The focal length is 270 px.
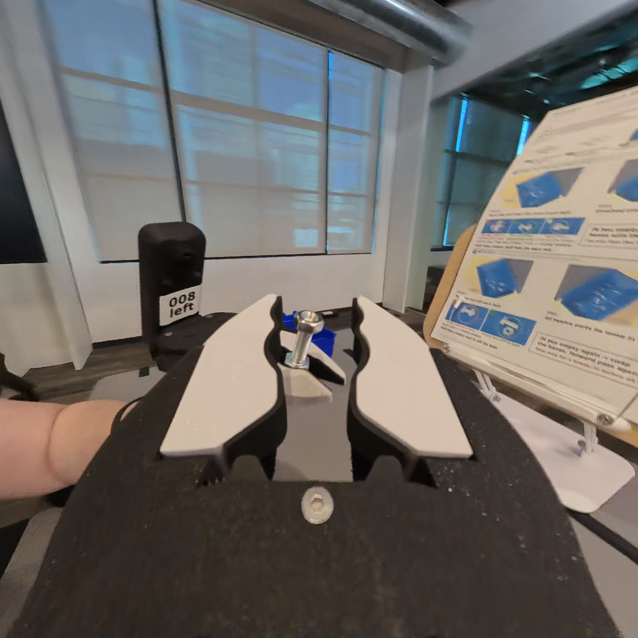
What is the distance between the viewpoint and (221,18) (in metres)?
2.268

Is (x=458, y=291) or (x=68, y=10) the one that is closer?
(x=458, y=291)

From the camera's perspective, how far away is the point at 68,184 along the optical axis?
6.811 ft

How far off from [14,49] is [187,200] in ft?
4.179

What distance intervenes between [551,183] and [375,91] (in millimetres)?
3623

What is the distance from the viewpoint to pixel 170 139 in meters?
2.342

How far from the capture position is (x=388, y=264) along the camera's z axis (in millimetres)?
3702

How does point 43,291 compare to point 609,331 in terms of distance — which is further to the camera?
point 43,291

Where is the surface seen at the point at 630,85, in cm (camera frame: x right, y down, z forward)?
(370.0, -277.5, 318.2)

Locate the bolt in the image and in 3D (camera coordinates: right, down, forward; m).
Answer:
[303,336], at (-0.009, 0.011, 0.168)

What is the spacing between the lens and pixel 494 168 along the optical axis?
4.327 m

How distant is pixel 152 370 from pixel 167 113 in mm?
2648

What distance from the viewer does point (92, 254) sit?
7.420 feet

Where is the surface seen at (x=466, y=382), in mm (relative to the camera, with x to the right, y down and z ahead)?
(44, 19, 80)

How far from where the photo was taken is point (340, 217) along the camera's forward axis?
10.897ft

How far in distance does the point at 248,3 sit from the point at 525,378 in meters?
3.385

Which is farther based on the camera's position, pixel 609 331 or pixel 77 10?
pixel 77 10

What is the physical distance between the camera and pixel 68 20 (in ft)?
6.204
